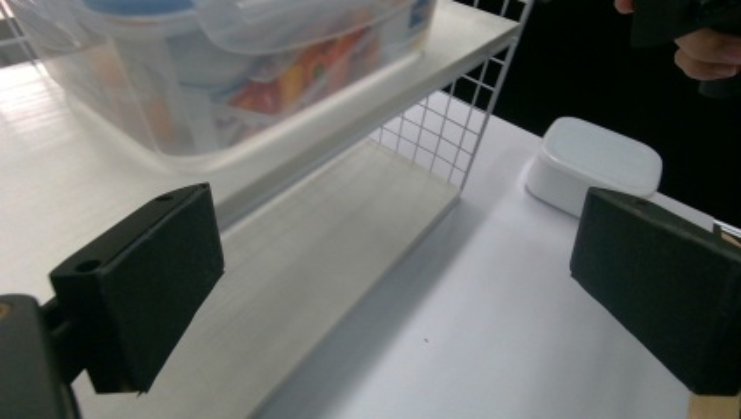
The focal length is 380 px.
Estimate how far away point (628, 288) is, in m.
0.079
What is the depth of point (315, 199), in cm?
40.3
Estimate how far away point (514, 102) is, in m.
0.826
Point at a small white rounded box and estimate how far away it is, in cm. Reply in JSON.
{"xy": [596, 161], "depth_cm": 41.4}
